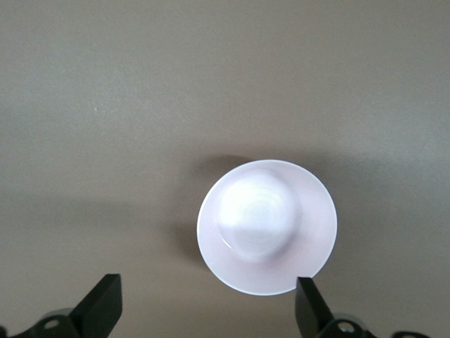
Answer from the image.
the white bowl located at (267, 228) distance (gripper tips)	143 mm
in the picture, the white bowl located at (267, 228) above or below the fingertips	above
